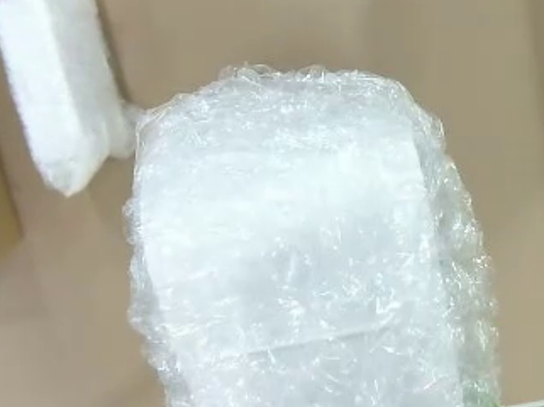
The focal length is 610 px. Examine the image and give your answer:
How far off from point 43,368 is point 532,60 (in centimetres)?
54.6

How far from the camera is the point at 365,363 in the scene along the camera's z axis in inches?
3.64

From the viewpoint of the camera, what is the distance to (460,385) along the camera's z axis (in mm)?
95

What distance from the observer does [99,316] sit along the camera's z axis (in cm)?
56.6

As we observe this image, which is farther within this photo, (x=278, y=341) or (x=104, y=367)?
(x=104, y=367)

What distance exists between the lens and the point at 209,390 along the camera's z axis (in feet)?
0.309

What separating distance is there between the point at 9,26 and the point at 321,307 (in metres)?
0.411

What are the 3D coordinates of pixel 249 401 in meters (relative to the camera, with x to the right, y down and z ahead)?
(-0.004, 0.031, 0.094)

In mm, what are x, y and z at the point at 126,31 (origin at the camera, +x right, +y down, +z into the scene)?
(-121, -140, 484)

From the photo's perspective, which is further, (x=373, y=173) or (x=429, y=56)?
(x=429, y=56)

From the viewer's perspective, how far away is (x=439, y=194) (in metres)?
0.091

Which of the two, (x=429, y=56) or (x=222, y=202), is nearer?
(x=222, y=202)

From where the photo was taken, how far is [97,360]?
0.582 m

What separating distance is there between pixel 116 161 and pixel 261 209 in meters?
0.449

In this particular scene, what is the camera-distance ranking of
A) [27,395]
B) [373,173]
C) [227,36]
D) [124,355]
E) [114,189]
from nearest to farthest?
[373,173] → [227,36] → [114,189] → [124,355] → [27,395]

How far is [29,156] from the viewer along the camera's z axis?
0.533 m

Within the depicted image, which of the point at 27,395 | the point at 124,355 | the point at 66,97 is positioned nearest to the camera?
the point at 66,97

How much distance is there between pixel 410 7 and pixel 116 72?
242 millimetres

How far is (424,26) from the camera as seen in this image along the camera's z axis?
1.440 feet

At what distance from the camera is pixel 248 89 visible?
10.2 cm

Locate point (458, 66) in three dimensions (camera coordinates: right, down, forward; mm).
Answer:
(139, -104, 443)

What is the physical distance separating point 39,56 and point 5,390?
390 mm
